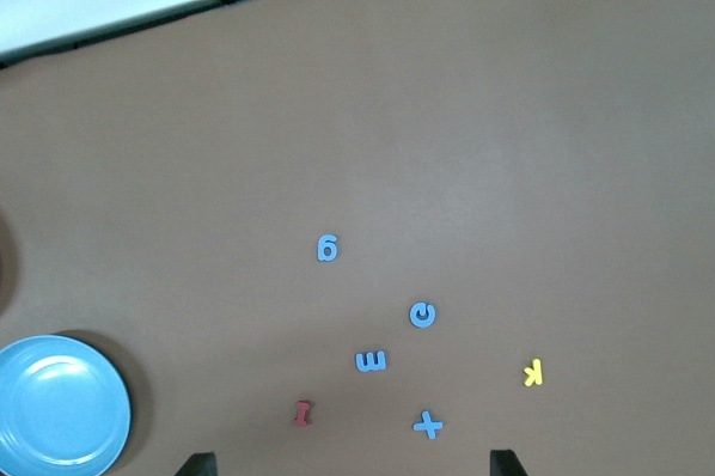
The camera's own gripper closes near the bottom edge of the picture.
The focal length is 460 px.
> The distance from the gripper fingertips to the blue cross-shaped letter is what? No need to be exact. Reply in plain English.
From the end effector fingertips to the blue cross-shaped letter it is 45 centimeters.
